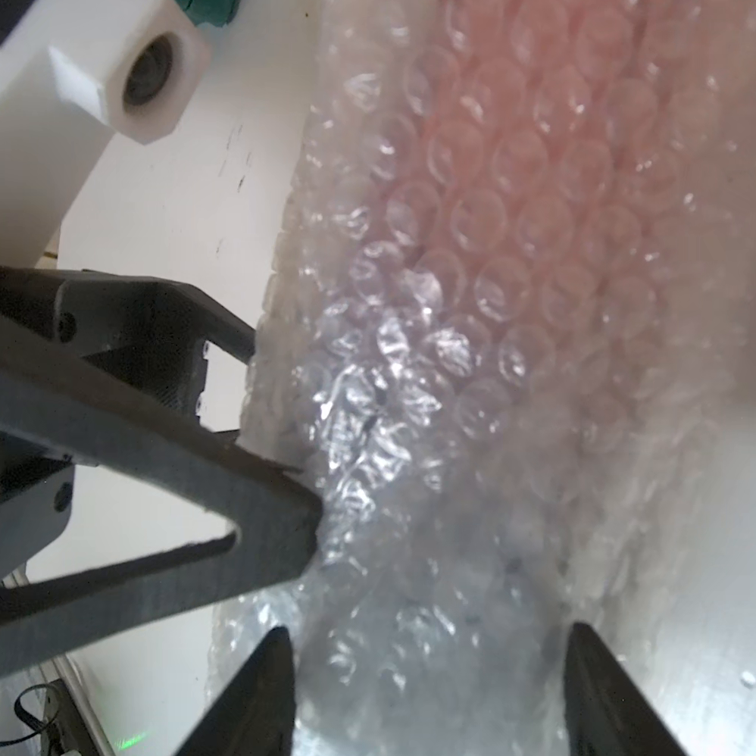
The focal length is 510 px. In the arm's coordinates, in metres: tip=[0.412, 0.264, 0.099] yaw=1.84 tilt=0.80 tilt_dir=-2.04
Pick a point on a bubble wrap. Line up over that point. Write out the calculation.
Bubble wrap: at (488, 103)
Where the gripper would land: (585, 548)
Offset right in the picture ≈ 0.020 m, ignoring height (the point only appears left of the landing spot because of the viewpoint)
Offset up in the picture ≈ 0.089 m
Picture right, in the arm's axes = (cos(yaw), sin(yaw)) = (cos(1.84), sin(1.84)) = (-0.266, 0.964)
Picture up, in the arm's axes = (-sin(yaw), cos(yaw)) = (-0.964, -0.266)
Move = offset right × picture right + offset up × picture up = 0.020 × (-0.266, 0.964) + 0.089 × (-0.964, -0.266) = (-0.091, -0.004) m
Target = tip + move = (0.412, 0.264) + (-0.091, -0.004) = (0.321, 0.260) m
Distance to move = √((-0.091)² + (-0.004)²) = 0.091 m
Lined up before moving (within 0.02 m)? 0.091 ≥ 0.02, so no
